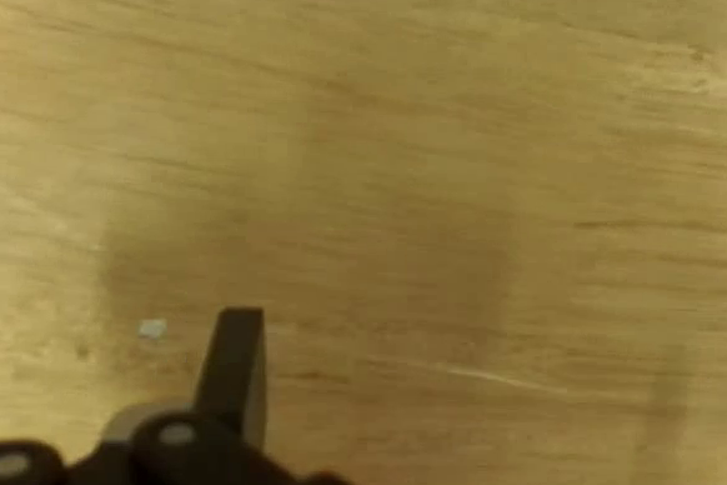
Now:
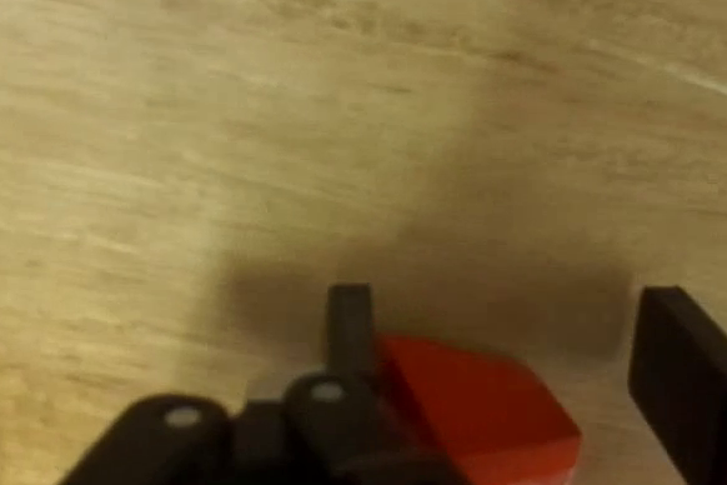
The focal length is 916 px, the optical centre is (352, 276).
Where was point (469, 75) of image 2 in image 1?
[278, 393]
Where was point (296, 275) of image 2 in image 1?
out of view
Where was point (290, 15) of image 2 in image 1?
[123, 370]
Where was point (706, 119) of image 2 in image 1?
[474, 398]
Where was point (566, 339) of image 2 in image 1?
out of view
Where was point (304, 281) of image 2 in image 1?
out of view
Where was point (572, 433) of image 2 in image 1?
out of view
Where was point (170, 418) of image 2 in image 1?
on the gripper
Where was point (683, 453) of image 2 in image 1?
on the gripper
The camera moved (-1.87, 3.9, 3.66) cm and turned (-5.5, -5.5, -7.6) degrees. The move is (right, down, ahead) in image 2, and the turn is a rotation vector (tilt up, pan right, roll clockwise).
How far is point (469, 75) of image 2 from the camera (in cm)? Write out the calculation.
In image 1: (278, 393)
Lens distortion: small
With the camera's turn undone = (278, 393) rotated by (5.5, 5.5, 7.6) degrees = (357, 299)
Disparity in y = 299 - 75 = 224 px
Pixels from centre = 299 - 276 = 23 px
Depth = (focal length · move down - pixels from centre · move ahead) / disparity = (916 · 3.9 - 23 · 3.66) / 224 = (3572.4 - 84.18) / 224 = 3488.22 / 224 = 15.6 cm
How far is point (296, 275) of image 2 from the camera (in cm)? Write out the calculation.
In image 1: out of view, so can't triangulate
Depth ≈ 17.0 cm
